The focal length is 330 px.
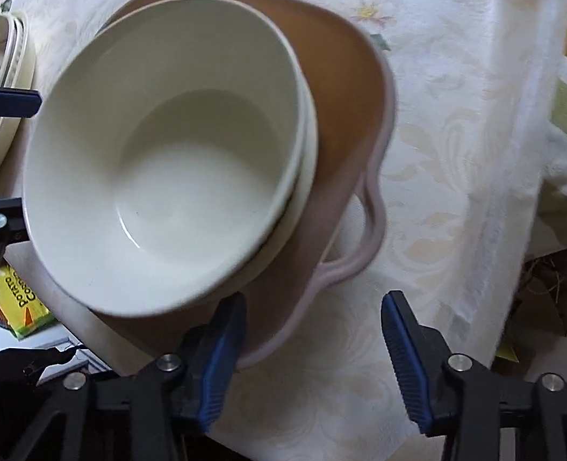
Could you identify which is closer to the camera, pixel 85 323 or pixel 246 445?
pixel 246 445

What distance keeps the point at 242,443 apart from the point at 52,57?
323 millimetres

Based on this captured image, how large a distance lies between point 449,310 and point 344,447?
97mm

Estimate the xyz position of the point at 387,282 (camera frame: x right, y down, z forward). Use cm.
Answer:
(5.0, 2.6, 15.5)

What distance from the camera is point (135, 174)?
0.422ft

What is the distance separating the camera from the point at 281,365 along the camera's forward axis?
0.16 metres

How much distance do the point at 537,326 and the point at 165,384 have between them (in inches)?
33.64

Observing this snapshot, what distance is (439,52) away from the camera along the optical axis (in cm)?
15.1

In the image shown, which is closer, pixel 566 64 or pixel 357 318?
pixel 357 318

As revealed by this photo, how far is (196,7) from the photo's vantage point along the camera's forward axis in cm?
8.7

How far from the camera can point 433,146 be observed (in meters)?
0.15

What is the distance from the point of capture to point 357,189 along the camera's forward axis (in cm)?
9.9

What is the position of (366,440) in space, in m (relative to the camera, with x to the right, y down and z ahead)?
(0.043, 0.118, 0.153)

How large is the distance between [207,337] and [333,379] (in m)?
0.10

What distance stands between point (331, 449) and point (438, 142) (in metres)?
0.18

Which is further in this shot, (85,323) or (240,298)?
(85,323)

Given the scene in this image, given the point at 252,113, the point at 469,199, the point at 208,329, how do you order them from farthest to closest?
1. the point at 469,199
2. the point at 252,113
3. the point at 208,329

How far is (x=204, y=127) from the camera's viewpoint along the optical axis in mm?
123

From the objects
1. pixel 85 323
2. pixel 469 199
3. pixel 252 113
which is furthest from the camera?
pixel 85 323

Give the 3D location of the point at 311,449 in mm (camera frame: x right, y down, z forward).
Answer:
(13, 125, 158)

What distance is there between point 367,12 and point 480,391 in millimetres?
192

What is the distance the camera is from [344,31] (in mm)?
99

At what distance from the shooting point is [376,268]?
6.14 inches
